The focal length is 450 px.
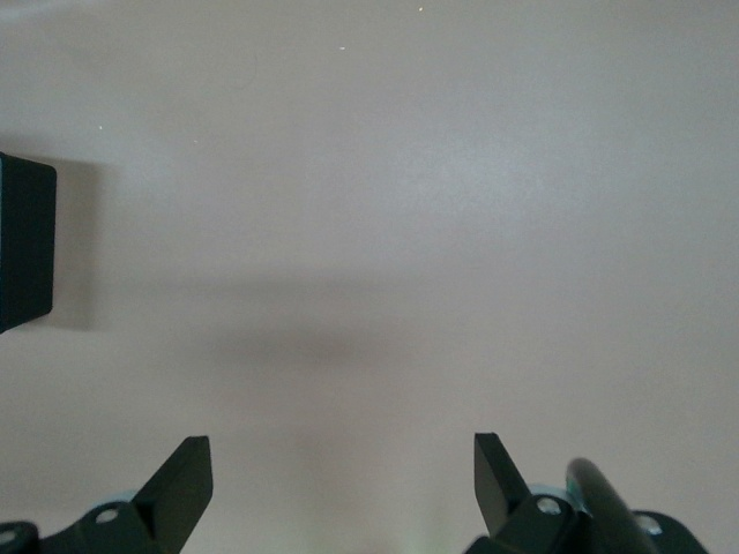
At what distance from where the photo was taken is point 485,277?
0.627 m

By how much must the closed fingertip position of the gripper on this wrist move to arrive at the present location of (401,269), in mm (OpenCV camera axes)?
(51, -73, 469)

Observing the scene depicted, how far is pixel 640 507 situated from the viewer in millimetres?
656

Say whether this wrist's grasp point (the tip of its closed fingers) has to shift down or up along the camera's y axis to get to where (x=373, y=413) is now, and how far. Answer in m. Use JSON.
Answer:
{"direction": "down", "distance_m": 0.141}

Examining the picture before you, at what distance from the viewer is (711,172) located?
1.927ft

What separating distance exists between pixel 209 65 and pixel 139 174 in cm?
18.5

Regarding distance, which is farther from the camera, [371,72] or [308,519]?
[308,519]

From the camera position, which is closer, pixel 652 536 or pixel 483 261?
pixel 652 536

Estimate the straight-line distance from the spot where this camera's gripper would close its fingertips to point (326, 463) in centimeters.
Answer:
56.5

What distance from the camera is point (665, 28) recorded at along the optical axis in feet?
1.864

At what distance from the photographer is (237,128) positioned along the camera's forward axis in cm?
62.3

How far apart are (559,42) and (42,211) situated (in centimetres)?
73.9

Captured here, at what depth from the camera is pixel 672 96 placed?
578 millimetres

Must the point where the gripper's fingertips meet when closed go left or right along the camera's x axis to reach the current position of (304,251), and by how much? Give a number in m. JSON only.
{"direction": "left", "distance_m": 0.086}

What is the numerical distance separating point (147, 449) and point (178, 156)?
455 mm

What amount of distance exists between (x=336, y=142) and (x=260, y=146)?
4.24 inches

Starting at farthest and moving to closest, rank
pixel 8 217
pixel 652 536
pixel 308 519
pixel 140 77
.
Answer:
pixel 308 519, pixel 140 77, pixel 8 217, pixel 652 536

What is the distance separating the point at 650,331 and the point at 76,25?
0.909m

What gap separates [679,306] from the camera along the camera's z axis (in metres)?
0.613

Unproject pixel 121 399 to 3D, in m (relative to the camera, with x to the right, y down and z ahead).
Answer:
(-0.390, 0.188, 0.689)

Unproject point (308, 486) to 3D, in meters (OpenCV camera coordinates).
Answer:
(-0.098, 0.321, 0.687)

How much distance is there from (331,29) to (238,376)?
51.1 cm

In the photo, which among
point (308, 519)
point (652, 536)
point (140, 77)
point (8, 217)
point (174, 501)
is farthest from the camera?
point (308, 519)

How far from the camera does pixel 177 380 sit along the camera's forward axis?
0.679 meters

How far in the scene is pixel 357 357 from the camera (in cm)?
65.4

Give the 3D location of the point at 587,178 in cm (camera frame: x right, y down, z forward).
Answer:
(29.0, -13.6, 60.0)

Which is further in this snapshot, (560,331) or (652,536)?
(560,331)
